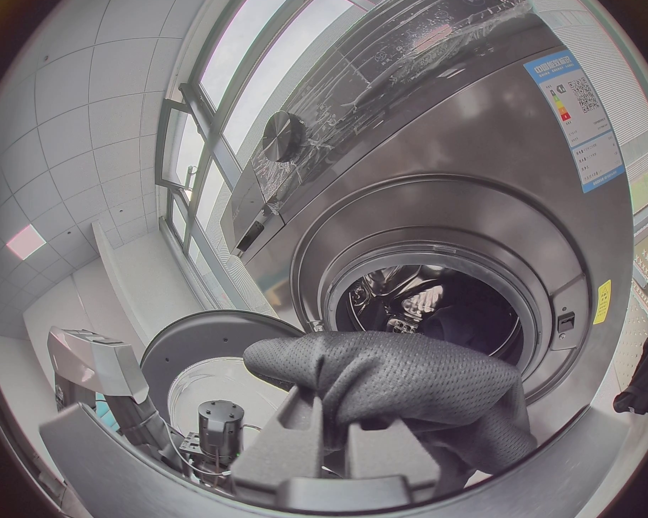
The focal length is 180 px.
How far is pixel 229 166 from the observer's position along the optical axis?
134.0cm

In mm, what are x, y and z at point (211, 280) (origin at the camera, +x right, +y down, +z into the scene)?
(-1885, 357, 2814)

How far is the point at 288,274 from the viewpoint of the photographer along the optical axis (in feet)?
1.014

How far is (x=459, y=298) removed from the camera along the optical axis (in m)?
0.427

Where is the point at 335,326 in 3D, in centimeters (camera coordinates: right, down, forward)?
(2.0, 11.8, 30.7)

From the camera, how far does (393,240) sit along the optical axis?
18.8 centimetres

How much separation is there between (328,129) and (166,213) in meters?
4.198

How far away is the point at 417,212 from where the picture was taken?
16.0 cm

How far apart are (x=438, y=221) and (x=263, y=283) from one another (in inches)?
13.01

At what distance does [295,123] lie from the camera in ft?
0.539

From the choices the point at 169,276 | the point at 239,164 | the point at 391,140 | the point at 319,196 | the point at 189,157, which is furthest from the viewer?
the point at 169,276

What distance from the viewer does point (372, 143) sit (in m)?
0.144

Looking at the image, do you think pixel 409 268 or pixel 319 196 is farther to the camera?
pixel 409 268

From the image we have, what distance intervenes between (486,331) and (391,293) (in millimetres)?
296

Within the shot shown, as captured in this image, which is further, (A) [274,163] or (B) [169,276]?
(B) [169,276]

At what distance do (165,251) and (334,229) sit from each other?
4017 millimetres

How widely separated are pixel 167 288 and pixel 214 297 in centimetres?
88.3

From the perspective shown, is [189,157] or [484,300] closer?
[484,300]

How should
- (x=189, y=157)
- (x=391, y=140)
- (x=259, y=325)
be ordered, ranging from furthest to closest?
1. (x=189, y=157)
2. (x=259, y=325)
3. (x=391, y=140)

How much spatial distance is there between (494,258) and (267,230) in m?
0.292

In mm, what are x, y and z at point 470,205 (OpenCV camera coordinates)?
(125, -47, 128)

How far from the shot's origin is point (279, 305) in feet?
1.247

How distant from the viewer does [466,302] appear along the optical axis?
0.411 metres
